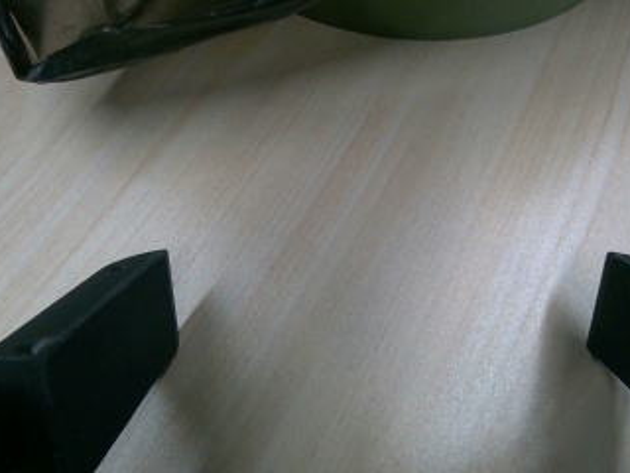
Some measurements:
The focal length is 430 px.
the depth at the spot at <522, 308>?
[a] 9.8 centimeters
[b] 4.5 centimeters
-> [a] 9.8 centimeters
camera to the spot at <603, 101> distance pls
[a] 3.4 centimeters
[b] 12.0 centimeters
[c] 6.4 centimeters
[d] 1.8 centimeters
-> [b] 12.0 centimeters
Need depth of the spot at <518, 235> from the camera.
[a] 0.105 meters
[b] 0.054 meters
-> [a] 0.105 meters
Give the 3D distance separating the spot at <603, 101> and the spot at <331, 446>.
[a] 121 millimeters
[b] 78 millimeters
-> [a] 121 millimeters
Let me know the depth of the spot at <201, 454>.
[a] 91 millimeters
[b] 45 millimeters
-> [a] 91 millimeters
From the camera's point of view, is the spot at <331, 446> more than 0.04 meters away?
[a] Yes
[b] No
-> [a] Yes
